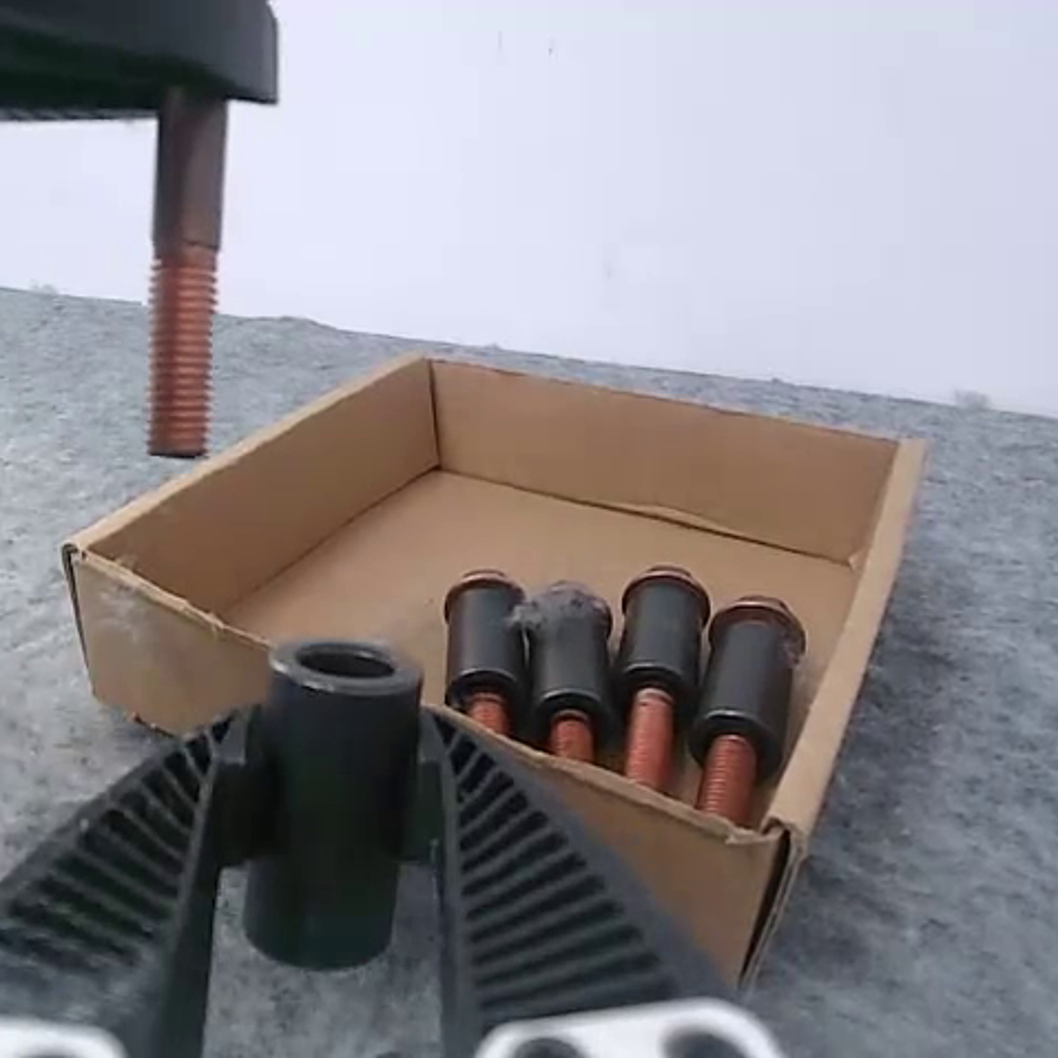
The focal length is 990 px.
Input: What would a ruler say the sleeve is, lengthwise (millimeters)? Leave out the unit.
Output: 37
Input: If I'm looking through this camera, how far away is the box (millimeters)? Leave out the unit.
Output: 242
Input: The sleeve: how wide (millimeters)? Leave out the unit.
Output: 16
